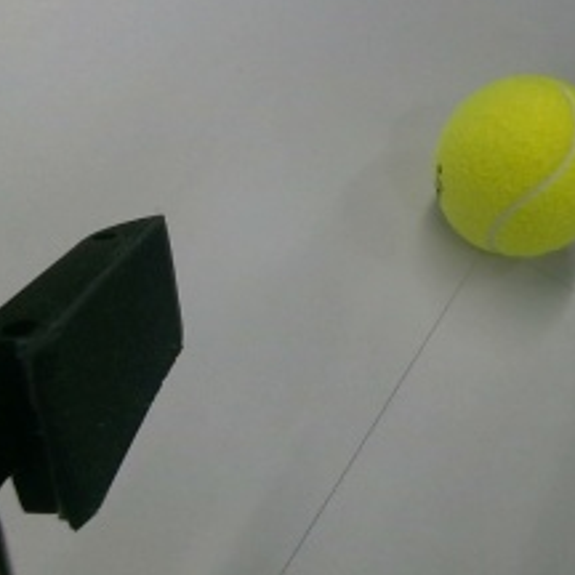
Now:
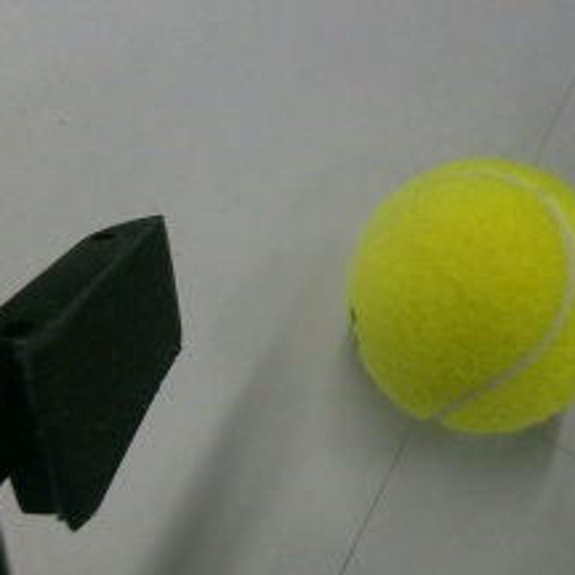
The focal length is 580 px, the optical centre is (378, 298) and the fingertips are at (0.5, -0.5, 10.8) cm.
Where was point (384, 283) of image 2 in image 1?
[462, 139]
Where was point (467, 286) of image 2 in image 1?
[514, 132]
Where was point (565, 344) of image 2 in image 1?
[574, 172]
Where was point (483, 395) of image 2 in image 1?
[521, 205]
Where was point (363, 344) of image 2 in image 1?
[445, 186]
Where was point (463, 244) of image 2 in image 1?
[512, 110]
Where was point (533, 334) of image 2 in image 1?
[554, 162]
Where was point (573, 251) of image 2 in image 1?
out of view
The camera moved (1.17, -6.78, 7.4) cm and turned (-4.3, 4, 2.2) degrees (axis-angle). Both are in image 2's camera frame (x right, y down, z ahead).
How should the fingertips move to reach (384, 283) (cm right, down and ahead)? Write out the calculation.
Same point in image 1: (462, 139)
Lens distortion: small
With the camera's turn undone = (462, 139) rotated by (4.3, -4, -2.2) degrees = (415, 90)
Shift in y = 90 - 283 = -193 px
Pixels from centre = 90 - 298 = -208 px
Depth = (focal length · move down - pixels from centre · move ahead) / shift = (580 · (-6.78) - (-208) · 7.4) / (-193) = (-3932.4 - (-1539.2)) / (-193) = -2393.2 / (-193) = 12.4 cm
Right of the camera = (x - centre x) · depth / focal length = (384 - 378) · 12.4 / 580 = 0.1 cm
Down from the camera = (y - centre y) · depth / focal length = (283 - 298) · 12.4 / 580 = -0.3 cm
From the fingertips = (right, down, depth) - fingertips = (0.1, -0.3, 12.4) - (0.5, -0.5, 10.8) = (-0.4, 0.2, 1.6) cm
Between the fingers? no
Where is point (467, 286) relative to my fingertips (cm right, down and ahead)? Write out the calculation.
Same point in image 1: (514, 132)
Lens distortion: small
With the camera's turn undone = (514, 132) rotated by (4.3, -4, -2.2) degrees = (467, 82)
Shift in y = 82 - 286 = -204 px
Pixels from centre = 82 - 298 = -216 px
Depth = (focal length · move down - pixels from centre · move ahead) / shift = (580 · (-6.78) - (-216) · 7.4) / (-204) = (-3932.4 - (-1598.4)) / (-204) = -2334 / (-204) = 11.4 cm
Right of the camera = (x - centre x) · depth / focal length = (467 - 378) · 11.4 / 580 = 1.7 cm
Down from the camera = (y - centre y) · depth / focal length = (286 - 298) · 11.4 / 580 = -0.2 cm
From the fingertips = (right, down, depth) - fingertips = (1.7, -0.2, 11.4) - (0.5, -0.5, 10.8) = (1.2, 0.3, 0.6) cm
Between the fingers? maybe
